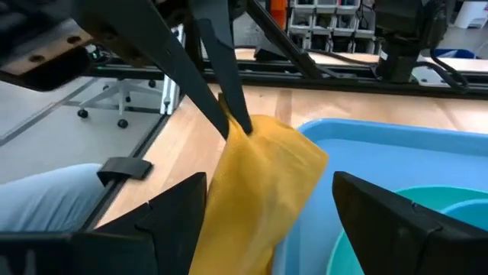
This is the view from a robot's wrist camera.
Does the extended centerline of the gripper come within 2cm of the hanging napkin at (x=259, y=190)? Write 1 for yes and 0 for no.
1
